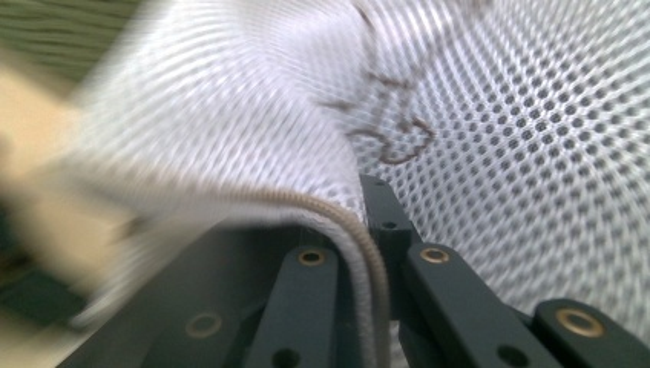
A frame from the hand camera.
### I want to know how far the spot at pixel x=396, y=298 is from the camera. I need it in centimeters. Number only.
7.8

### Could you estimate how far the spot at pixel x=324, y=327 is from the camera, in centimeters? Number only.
5.2

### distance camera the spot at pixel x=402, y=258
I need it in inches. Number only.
3.1

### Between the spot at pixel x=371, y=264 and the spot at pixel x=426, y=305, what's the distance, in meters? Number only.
0.018

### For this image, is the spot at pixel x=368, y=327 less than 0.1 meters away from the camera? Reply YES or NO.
YES

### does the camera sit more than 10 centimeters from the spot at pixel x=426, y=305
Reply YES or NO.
NO

